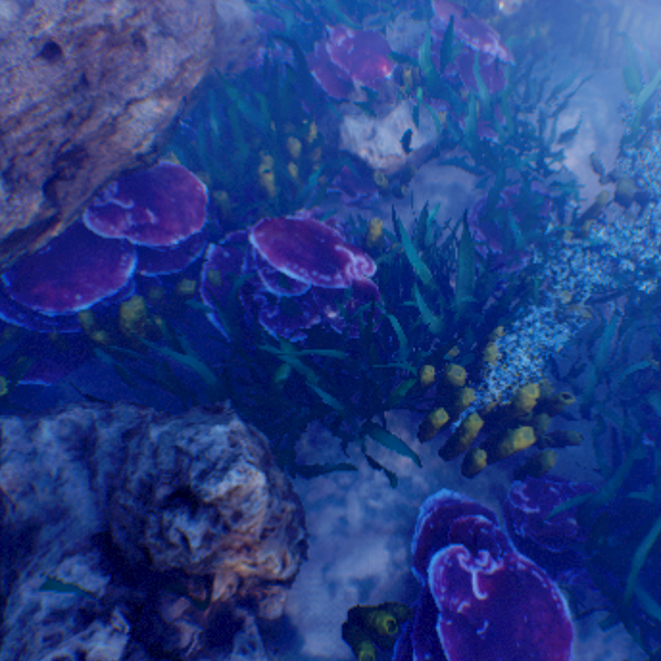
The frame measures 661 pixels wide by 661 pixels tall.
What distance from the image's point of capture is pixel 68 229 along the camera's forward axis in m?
5.26

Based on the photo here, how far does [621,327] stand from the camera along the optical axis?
5.65m

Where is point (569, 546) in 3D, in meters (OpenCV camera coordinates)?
(1.98, 1.79, 4.76)

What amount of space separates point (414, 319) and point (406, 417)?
35.2 inches

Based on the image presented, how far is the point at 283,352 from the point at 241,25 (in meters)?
3.79

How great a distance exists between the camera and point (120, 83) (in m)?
4.59

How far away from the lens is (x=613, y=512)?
513 cm

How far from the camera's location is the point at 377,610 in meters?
3.83

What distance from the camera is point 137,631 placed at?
3460mm

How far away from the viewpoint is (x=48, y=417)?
3.85m

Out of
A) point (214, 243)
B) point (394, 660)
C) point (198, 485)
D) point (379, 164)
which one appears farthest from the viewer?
point (379, 164)

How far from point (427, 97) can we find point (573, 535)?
487 cm

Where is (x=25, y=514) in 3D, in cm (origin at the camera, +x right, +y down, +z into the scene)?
(-169, 105, 370)

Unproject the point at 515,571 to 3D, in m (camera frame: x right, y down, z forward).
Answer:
(1.27, 1.65, 3.96)

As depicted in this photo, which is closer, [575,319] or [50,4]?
[50,4]

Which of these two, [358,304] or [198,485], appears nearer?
[198,485]

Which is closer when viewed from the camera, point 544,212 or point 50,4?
point 50,4

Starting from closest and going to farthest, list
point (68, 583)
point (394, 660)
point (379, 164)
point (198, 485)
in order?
point (198, 485)
point (68, 583)
point (394, 660)
point (379, 164)

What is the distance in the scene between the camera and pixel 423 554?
441cm

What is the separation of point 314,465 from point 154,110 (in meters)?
2.83

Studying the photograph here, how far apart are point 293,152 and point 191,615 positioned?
451 cm

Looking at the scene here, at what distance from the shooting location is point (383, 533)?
14.9 feet

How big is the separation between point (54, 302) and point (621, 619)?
15.9 feet
